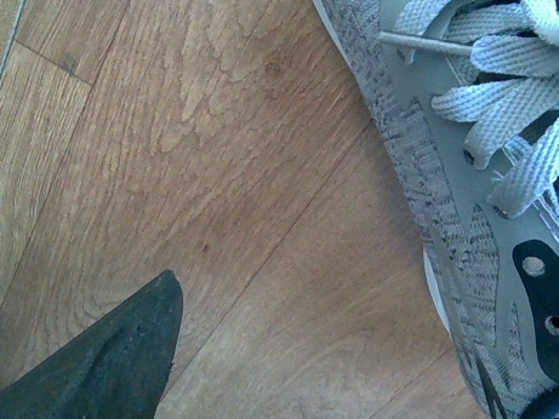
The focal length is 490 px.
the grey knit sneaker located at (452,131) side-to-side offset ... 1.7 cm right
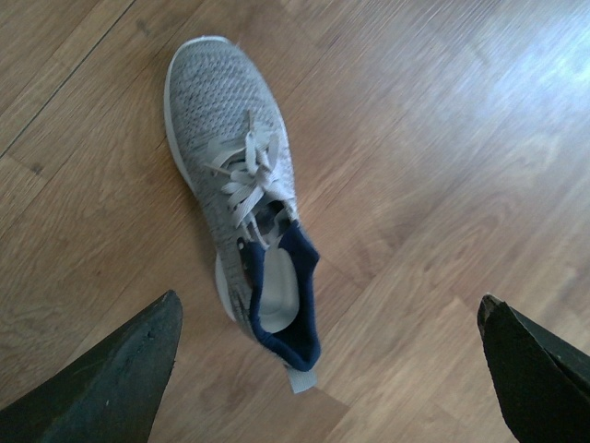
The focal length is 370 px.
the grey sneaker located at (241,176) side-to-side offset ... 4.6 cm left
